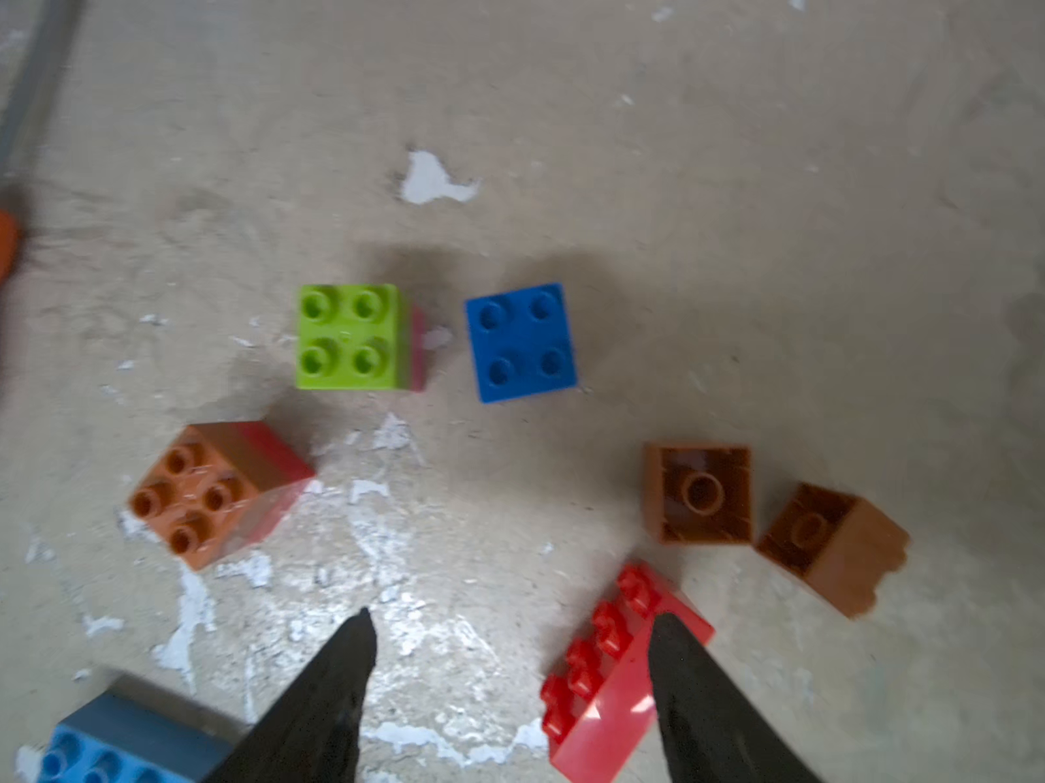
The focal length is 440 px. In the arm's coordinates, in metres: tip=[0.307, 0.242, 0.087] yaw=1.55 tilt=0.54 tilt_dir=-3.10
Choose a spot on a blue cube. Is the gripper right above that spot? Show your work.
Blue cube: pixel (522, 343)
Going straight down, the gripper lands at: (517, 544)
Error right in the picture ≈ 0.002 m
Error up in the picture ≈ 0.068 m
Picture right, in the arm's axes = (cos(yaw), sin(yaw)) = (cos(1.55), sin(1.55)) = (0.021, 1.000)
Picture up, in the arm's axes = (-sin(yaw), cos(yaw)) = (-1.000, 0.021)
Move = error right * picture right + error up * picture up = 0.002 * (0.021, 1.000) + 0.068 * (-1.000, 0.021) = (-0.068, 0.003) m
New position = tip + move = (0.307, 0.242) + (-0.068, 0.003) = (0.239, 0.245) m
Distance to move = sqrt((-0.068)^2 + 0.003^2) = 0.068 m
Lined up (within 0.02 m)? 0.068 >= 0.02, so no
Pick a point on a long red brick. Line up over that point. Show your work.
Long red brick: pixel (603, 718)
Going straight down, the gripper lands at: (517, 544)
Error right in the picture ≈ 0.028 m
Error up in the picture ≈ -0.042 m
Picture right, in the arm's axes = (cos(yaw), sin(yaw)) = (cos(1.55), sin(1.55)) = (0.021, 1.000)
Picture up, in the arm's axes = (-sin(yaw), cos(yaw)) = (-1.000, 0.021)
Move = error right * picture right + error up * picture up = 0.028 * (0.021, 1.000) + (-0.042) * (-1.000, 0.021) = (0.043, 0.027) m
New position = tip + move = (0.307, 0.242) + (0.043, 0.027) = (0.350, 0.269) m
Distance to move = sqrt(0.043^2 + 0.027^2) = 0.051 m
Lined up before moving (within 0.02 m)? 0.051 >= 0.02, so no
